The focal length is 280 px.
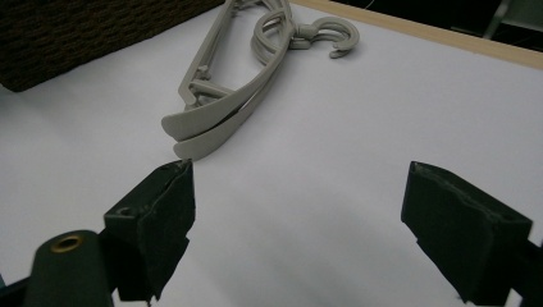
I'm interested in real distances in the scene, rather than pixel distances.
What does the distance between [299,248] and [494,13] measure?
1693mm

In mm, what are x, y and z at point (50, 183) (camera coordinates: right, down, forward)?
(-197, 27, 247)

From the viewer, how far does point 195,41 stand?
0.413 m

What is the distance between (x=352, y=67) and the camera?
0.348 metres

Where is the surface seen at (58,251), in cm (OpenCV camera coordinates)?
(-4.4, 2.0, 5.7)

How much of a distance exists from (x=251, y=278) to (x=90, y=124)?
0.793 feet

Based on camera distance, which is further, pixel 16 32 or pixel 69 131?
pixel 16 32

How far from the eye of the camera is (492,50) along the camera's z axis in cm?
36.4

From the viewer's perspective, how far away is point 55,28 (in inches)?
13.41

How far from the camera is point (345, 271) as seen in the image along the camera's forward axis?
0.185 meters

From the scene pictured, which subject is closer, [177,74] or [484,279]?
[484,279]

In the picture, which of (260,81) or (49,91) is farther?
(49,91)

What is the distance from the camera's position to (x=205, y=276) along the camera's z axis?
187 millimetres

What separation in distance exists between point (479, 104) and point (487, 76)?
0.195ft

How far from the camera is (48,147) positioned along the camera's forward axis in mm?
277

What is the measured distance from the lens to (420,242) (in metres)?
0.087

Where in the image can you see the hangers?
[194,136]

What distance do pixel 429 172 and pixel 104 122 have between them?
0.317 meters
